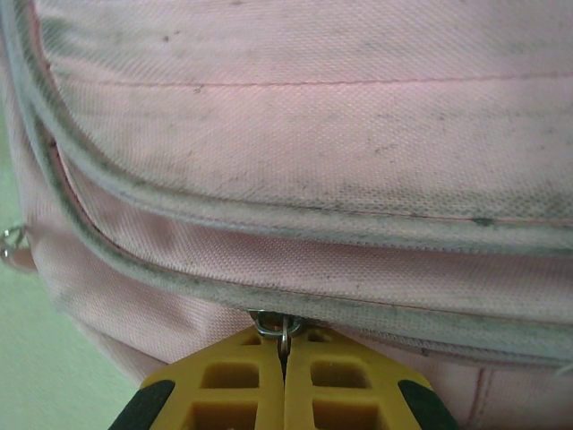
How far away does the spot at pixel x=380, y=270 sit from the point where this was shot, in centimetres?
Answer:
8.6 cm
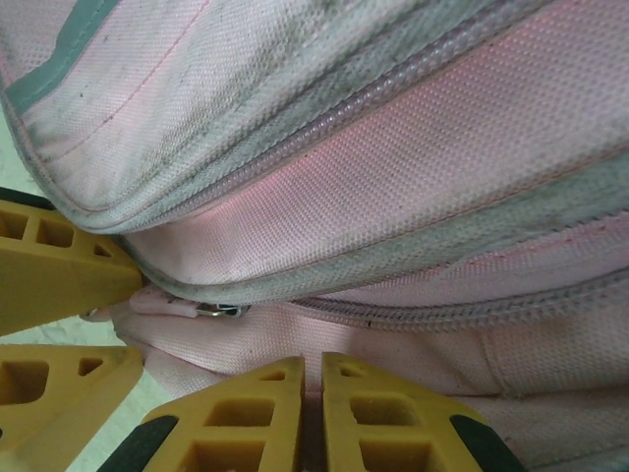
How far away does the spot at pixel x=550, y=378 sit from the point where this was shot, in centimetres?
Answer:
6.9 cm
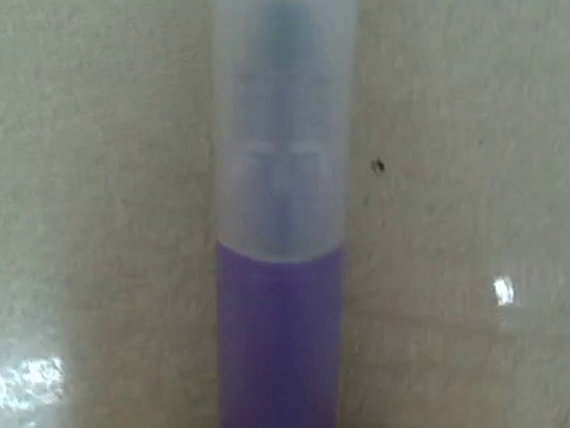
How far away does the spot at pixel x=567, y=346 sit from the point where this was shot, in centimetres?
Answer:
8.6 cm
